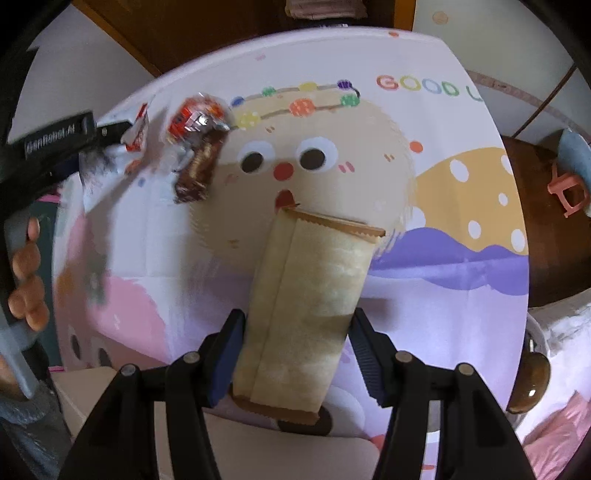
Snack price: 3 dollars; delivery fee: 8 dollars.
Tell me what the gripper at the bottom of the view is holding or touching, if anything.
Its two jaws are on either side of a long beige packet, but it doesn't clearly appear to be gripping it.
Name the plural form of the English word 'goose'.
Geese
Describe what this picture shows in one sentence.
A black two-fingered gripper reaches over a long beige packet on a colourful cartoon-printed table, while another gripper device at the left is near some small shiny wrapped packets.
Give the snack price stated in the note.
The snack price is 3 dollars.
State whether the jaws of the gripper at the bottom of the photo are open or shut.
The jaws are open.
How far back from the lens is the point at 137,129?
Estimated at 162 millimetres.
